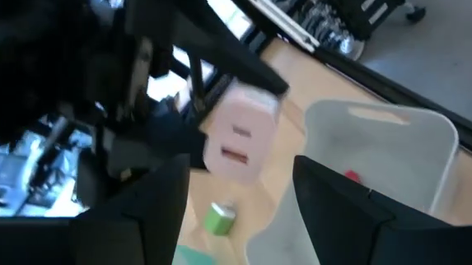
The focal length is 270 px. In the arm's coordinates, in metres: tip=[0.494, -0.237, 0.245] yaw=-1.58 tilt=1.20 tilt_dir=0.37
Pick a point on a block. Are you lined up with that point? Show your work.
Block: at (240, 134)
Spot straight below the gripper: (410, 261)
Gap right in the picture ≈ 0.002 m
Gap up in the picture ≈ 0.013 m
Picture right, in the arm's axes = (cos(yaw), sin(yaw)) = (cos(-1.58), sin(-1.58)) = (-0.009, -1.000)
Picture up, in the arm's axes = (-sin(yaw), cos(yaw)) = (1.000, -0.009)
Move = gap right × picture right + gap up × picture up = 0.002 × (-0.009, -1.000) + 0.013 × (1.000, -0.009) = (0.013, -0.002) m
New position = tip + move = (0.494, -0.237) + (0.013, -0.002) = (0.507, -0.239) m
Length of the move = √(0.013² + (-0.002)²) = 0.013 m
Lined up (within 0.02 m)? 0.013 < 0.02, so yes
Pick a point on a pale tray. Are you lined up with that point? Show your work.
Pale tray: at (378, 154)
Spot straight below the gripper: (410, 261)
Gap right in the picture ≈ 0.014 m (measured in the arm's xy plane; from this camera angle, the point appears left of the landing spot)
Gap up in the picture ≈ 0.107 m
Picture right, in the arm's axes = (cos(yaw), sin(yaw)) = (cos(-1.58), sin(-1.58)) = (-0.009, -1.000)
Picture up, in the arm's axes = (-sin(yaw), cos(yaw)) = (1.000, -0.009)
Move = gap right × picture right + gap up × picture up = 0.014 × (-0.009, -1.000) + 0.107 × (1.000, -0.009) = (0.107, -0.015) m
New position = tip + move = (0.494, -0.237) + (0.107, -0.015) = (0.601, -0.252) m
Length of the move = √(0.107² + (-0.015)²) = 0.108 m
Lined up (within 0.02 m)? 0.108 ≥ 0.02, so no
